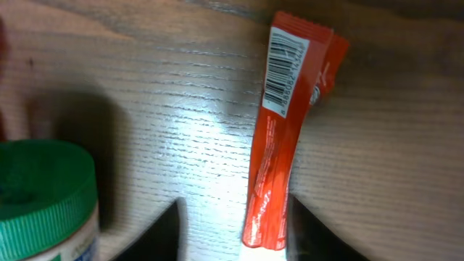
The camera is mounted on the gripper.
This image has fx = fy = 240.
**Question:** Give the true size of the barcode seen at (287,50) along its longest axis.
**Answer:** 1.2 inches

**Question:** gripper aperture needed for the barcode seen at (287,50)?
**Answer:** 0.5 inches

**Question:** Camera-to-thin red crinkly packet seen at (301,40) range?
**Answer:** 3.5 inches

